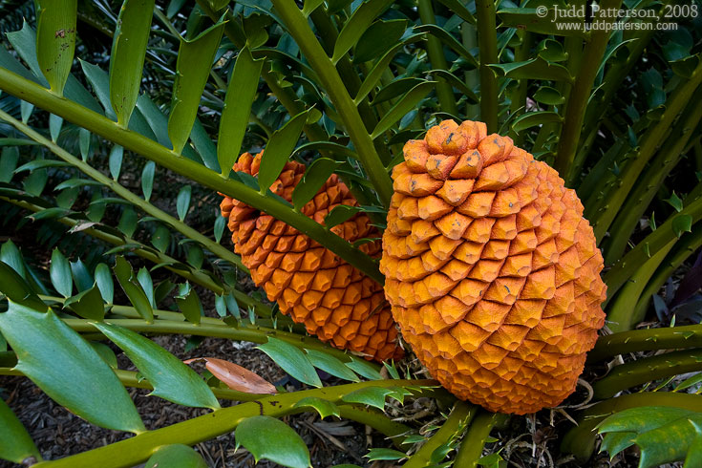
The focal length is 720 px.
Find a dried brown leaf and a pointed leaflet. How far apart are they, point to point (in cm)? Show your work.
Dried brown leaf: at (236, 376), depth ≈ 84.2 cm
Pointed leaflet: at (191, 82), depth ≈ 77.5 cm
Difference in the image plane ≈ 33.1 cm
Depth difference = 84.2 - 77.5 = 6.7 cm
Total distance = √(difference in the image plane² + depth difference²) = √(33.1² + 6.7²) = 33.8 cm
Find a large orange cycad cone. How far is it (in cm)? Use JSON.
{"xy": [492, 269], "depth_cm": 80.8}
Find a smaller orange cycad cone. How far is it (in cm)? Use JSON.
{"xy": [313, 266], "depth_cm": 103.8}
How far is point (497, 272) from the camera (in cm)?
80.9
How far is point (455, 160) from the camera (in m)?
0.809
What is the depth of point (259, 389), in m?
0.842
